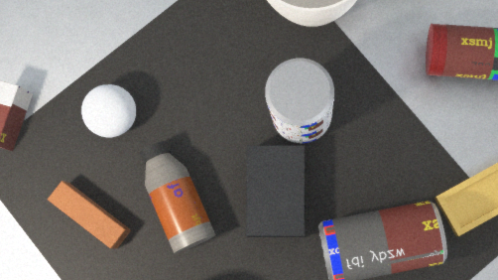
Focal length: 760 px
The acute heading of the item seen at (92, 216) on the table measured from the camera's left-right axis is 37°.
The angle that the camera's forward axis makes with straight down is 10°.
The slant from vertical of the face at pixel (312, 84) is 90°.
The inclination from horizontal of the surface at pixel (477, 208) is 0°.
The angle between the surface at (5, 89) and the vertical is 90°.
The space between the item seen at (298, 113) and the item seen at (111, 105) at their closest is 145 mm.
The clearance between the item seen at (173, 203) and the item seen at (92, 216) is 36 mm.
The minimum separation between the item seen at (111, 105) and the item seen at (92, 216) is 60 mm.
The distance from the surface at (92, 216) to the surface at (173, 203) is 91 mm.
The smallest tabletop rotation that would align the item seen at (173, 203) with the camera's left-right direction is 66°.
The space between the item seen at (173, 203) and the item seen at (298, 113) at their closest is 105 mm.
